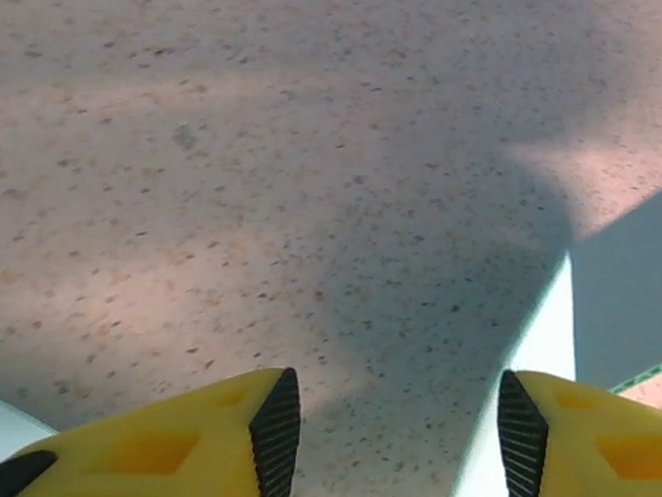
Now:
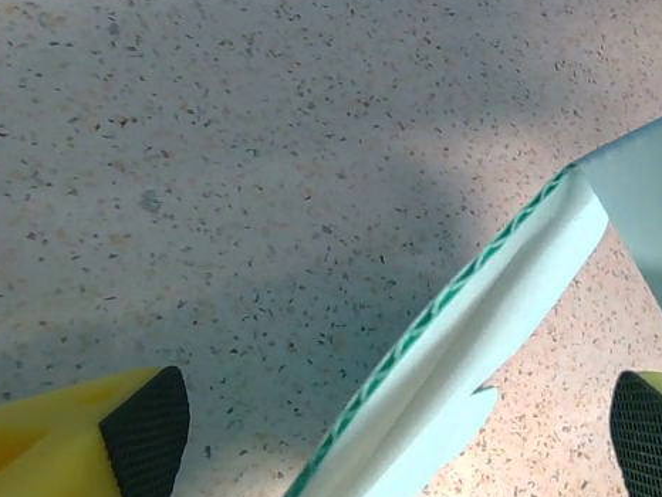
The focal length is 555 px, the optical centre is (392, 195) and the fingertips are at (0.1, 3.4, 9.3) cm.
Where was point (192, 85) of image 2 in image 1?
[230, 20]
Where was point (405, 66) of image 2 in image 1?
[441, 18]
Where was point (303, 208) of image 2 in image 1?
[336, 156]
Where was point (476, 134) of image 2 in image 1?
[506, 94]
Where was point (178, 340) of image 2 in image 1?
[209, 280]
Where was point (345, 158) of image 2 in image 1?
[380, 108]
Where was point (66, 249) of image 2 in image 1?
[98, 179]
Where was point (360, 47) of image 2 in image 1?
out of view
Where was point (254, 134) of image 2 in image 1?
[290, 76]
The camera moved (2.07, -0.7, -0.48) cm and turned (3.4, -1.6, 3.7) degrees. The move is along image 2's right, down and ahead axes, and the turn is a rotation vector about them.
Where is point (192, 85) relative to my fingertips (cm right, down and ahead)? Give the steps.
Match in image 1: (230, 20)
Lens distortion: small
With the camera's turn undone = (230, 20) rotated by (-3.4, 1.6, -3.7) degrees = (240, 67)
Disparity in x = 240 − 192 = 48 px
Pixels from centre = 240 − 392 = -152 px
Depth = (focal length × move right − pixels from centre × move ahead) ÷ disparity = (555 × 2.07 − (-152) × (-0.48)) ÷ 48 = (1148.85 − 72.96) ÷ 48 = 1075.89 ÷ 48 = 22.4 cm
Right of the camera = (x − centre x) × depth ÷ focal length = (192 − 392) × 22.4 ÷ 555 = -8.1 cm
Down from the camera = (y − centre y) × depth ÷ focal length = (85 − 195) × 22.4 ÷ 555 = -4.4 cm
From the fingertips = (right, down, depth) − fingertips = (-8.1, -4.4, 22.4) − (0.1, 3.4, 9.3) = (-8.2, -7.8, 13.1) cm
Between the fingers? no
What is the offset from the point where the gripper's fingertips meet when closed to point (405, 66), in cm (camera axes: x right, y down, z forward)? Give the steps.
Match in image 1: (441, 18)
Lens distortion: small
With the camera's turn undone = (441, 18) rotated by (-3.4, 1.6, -3.7) degrees = (445, 50)
Disparity in x = 445 − 405 = 40 px
Pixels from centre = 445 − 392 = 53 px
Depth = (focal length × move right − pixels from centre × move ahead) ÷ disparity = (555 × 2.07 − 53 × (-0.48)) ÷ 40 = (1148.85 − (-25.44)) ÷ 40 = 1174.29 ÷ 40 = 29.4 cm
Right of the camera = (x − centre x) × depth ÷ focal length = (405 − 392) × 29.4 ÷ 555 = 0.7 cm
Down from the camera = (y − centre y) × depth ÷ focal length = (66 − 195) × 29.4 ÷ 555 = -6.8 cm
From the fingertips = (right, down, depth) − fingertips = (0.7, -6.8, 29.4) − (0.1, 3.4, 9.3) = (0.6, -10.2, 20.1) cm
Between the fingers? no
